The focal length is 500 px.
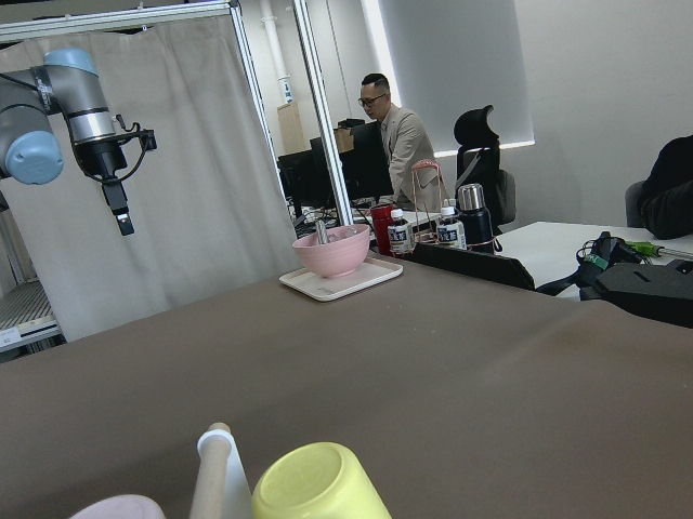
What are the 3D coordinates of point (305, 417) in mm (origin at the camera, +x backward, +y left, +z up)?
(-624, 52, -200)

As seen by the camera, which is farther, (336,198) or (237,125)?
(237,125)

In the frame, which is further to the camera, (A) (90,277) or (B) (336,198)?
(A) (90,277)

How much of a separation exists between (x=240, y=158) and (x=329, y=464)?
181.0 cm

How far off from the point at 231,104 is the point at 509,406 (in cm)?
168.7

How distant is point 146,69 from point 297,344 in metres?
1.39

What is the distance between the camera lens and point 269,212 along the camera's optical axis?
6.579 feet

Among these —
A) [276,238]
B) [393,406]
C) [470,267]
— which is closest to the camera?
[393,406]

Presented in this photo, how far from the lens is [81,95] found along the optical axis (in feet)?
2.62

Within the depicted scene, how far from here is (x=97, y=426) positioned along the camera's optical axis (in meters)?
0.73

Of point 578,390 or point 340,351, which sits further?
point 340,351

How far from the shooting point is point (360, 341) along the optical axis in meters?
0.81

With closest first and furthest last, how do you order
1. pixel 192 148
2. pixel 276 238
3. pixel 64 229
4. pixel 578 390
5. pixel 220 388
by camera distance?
pixel 578 390 < pixel 220 388 < pixel 64 229 < pixel 192 148 < pixel 276 238

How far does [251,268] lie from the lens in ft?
6.55

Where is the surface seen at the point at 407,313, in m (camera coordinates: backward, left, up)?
(-0.887, -0.106, -0.098)

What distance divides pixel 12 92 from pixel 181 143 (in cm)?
112.1

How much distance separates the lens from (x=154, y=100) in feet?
5.93

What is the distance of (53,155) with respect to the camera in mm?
771

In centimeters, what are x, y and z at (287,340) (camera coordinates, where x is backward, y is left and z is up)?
(-89.5, 10.8, -14.7)

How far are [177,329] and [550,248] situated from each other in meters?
1.01

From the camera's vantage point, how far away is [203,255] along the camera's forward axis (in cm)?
191.0

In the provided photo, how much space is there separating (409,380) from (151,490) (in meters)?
0.33

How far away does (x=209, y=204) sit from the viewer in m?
1.91
